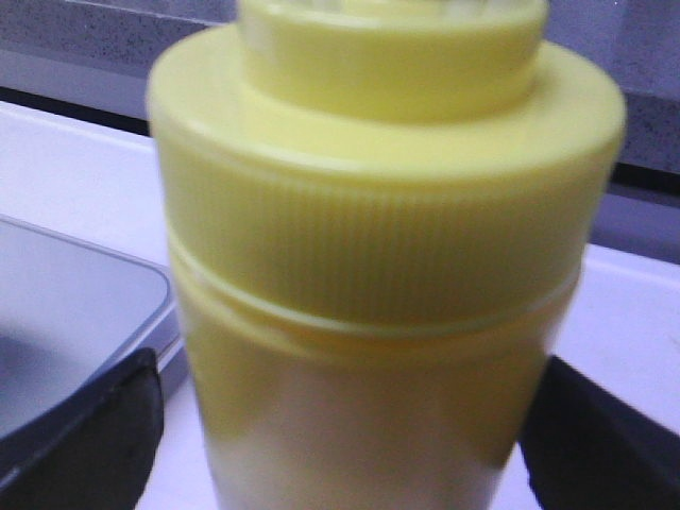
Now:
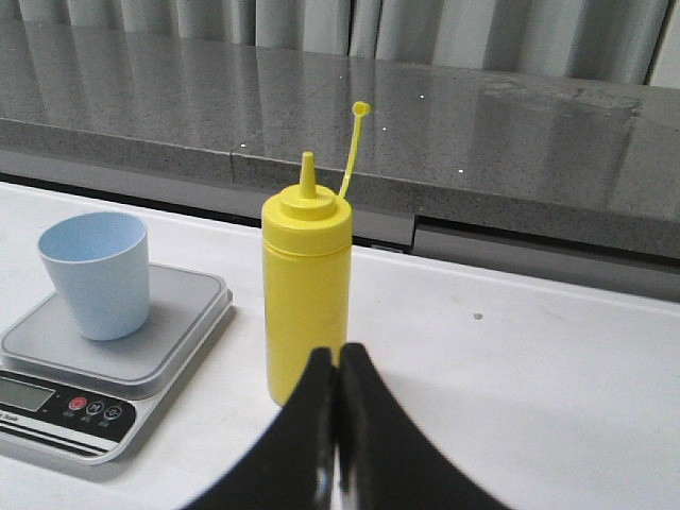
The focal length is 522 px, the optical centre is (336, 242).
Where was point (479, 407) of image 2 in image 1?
out of view
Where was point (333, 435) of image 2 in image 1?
on the gripper
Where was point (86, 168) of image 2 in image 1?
[24, 61]
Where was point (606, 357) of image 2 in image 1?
out of view
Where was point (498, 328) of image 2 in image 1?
out of view
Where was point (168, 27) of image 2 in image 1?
out of view
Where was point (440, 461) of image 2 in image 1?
on the gripper
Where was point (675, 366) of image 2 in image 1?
out of view
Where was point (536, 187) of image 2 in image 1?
out of view
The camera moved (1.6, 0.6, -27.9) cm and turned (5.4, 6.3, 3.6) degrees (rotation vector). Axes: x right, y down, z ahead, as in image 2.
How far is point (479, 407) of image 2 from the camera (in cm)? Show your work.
Match in image 1: out of view, so can't triangulate
Depth ≈ 41.9 cm
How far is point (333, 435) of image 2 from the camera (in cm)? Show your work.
Match in image 1: it moves with the camera, so can't triangulate
Depth ≈ 8.6 cm
